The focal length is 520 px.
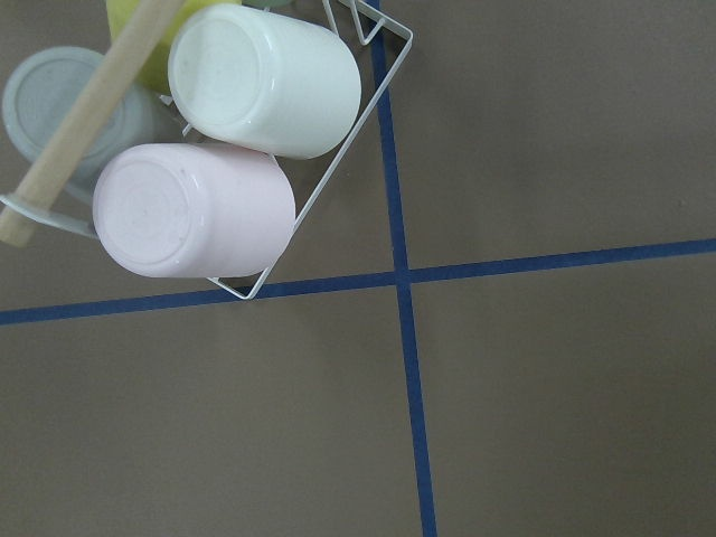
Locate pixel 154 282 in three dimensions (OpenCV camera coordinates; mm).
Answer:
(-150, 8, 384)

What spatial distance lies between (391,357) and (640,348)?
178mm

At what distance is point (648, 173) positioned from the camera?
378 mm

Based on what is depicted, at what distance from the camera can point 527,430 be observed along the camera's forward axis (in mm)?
371

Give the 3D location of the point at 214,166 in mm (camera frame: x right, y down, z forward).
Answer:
(-65, -47, 233)

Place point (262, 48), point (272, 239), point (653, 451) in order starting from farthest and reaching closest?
point (653, 451)
point (272, 239)
point (262, 48)

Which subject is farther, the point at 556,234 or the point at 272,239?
the point at 556,234

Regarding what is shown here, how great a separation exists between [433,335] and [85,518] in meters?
0.286

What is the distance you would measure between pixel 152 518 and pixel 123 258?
0.792 ft

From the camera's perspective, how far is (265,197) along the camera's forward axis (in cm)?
26.2

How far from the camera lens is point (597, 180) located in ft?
1.244

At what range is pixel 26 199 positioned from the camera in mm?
208

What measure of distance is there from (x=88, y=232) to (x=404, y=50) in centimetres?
25.7

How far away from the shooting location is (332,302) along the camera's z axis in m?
0.379

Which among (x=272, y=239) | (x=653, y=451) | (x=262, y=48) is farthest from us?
(x=653, y=451)

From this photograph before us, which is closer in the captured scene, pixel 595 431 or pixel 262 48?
pixel 262 48

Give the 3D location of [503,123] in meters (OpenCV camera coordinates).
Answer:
(0.107, -0.109, 0.384)

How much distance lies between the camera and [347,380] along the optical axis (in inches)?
14.81

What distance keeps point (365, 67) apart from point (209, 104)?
0.619ft

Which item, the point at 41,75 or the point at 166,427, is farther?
the point at 166,427

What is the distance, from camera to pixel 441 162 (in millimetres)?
383

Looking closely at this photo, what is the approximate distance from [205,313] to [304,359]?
0.080 m

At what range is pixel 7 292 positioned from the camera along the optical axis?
38.6 centimetres
